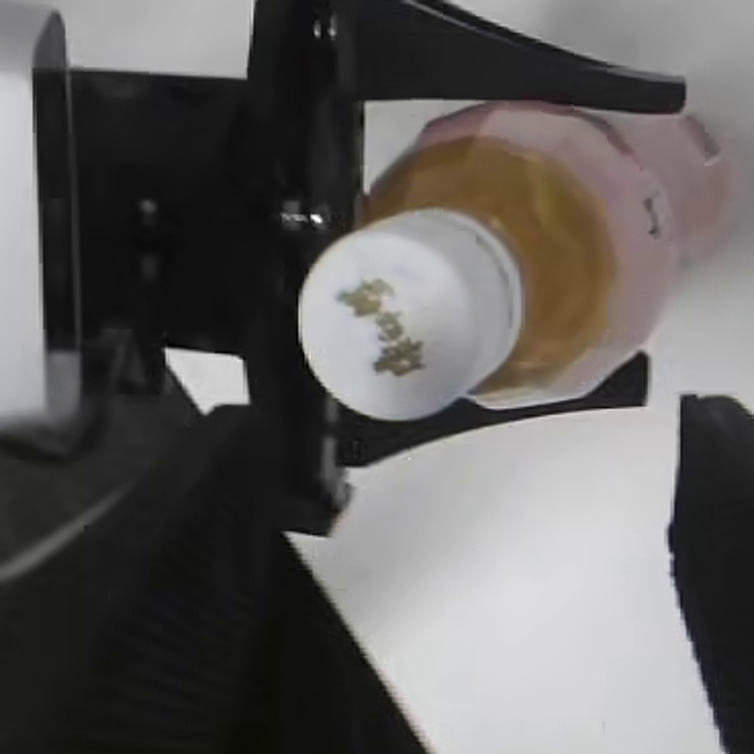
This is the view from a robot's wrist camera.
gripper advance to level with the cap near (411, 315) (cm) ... 2.3
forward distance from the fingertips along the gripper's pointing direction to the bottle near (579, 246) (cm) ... 5.4
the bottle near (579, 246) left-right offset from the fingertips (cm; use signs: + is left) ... -1.9
